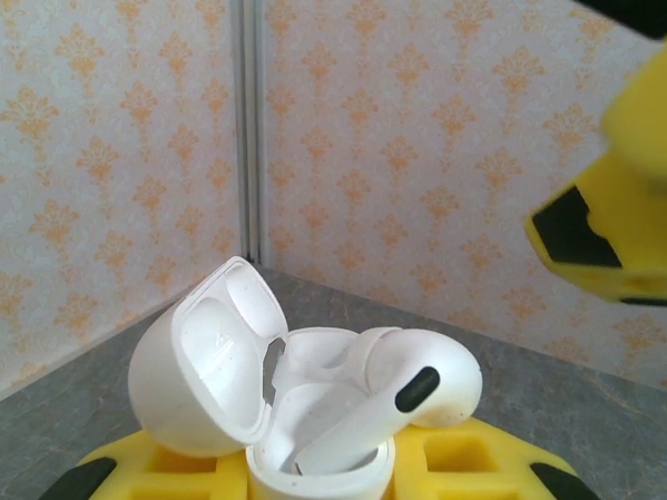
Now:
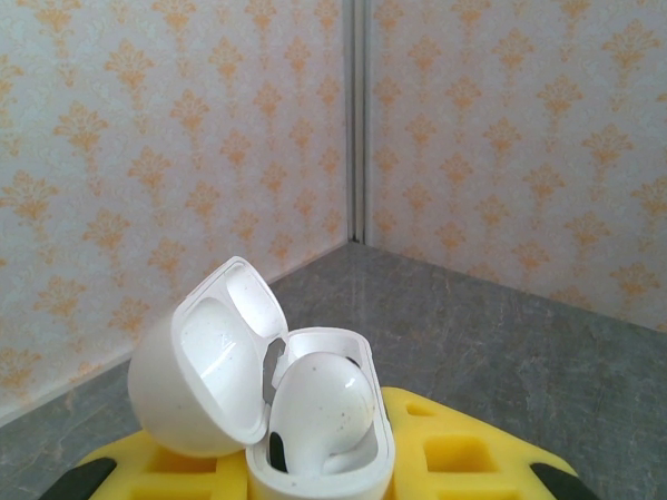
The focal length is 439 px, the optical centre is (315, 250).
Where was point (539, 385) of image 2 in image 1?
hidden
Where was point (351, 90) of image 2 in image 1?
[241, 97]
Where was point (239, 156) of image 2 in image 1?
[104, 169]
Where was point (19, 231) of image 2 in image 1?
out of view
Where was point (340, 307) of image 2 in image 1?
hidden
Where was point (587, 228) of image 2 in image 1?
[481, 251]
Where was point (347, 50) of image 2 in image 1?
[237, 52]
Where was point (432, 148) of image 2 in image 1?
[329, 163]
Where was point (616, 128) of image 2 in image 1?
[507, 152]
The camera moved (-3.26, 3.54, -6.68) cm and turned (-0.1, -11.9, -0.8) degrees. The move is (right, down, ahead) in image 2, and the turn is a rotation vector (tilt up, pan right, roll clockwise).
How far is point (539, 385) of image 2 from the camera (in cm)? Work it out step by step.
In image 1: hidden, so can't triangulate
Depth ≈ 48.6 cm
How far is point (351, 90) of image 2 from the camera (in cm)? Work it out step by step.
In image 1: (241, 97)
Lens distortion: small
Corrected for the turn = (241, 97) rotated by (0.1, 11.9, 0.8) degrees = (335, 98)
Shift in x = 335 - 351 = -16 px
Pixels from centre = 335 - 315 = 20 px
Depth = (focal length * move right - pixels from centre * move ahead) / shift = (439 * (-3.26) - 20 * (-6.68)) / (-16) = (-1431.14 - (-133.6)) / (-16) = -1297.54 / (-16) = 81.1 cm
